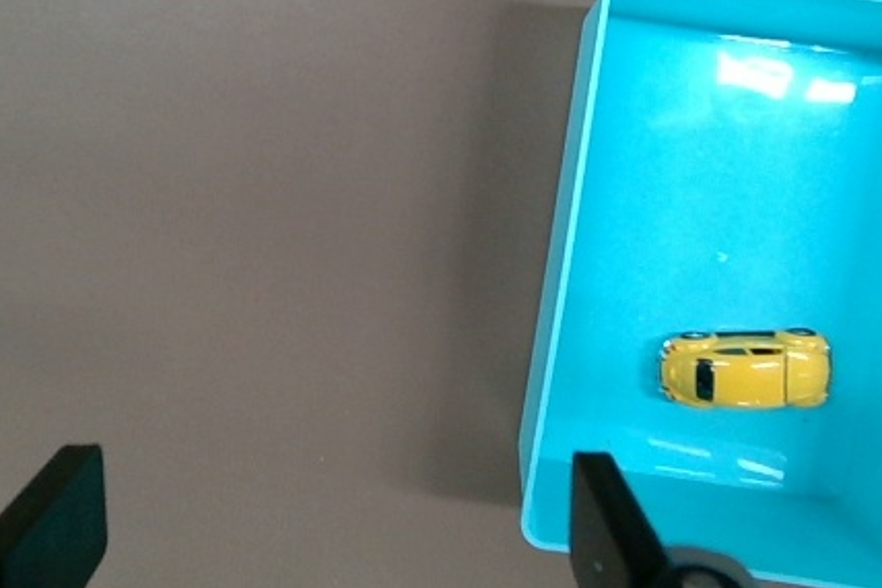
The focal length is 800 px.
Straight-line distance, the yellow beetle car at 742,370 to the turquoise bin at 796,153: six inches.
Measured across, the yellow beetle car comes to two inches.
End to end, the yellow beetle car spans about four inches.
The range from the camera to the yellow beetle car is nineteen inches.
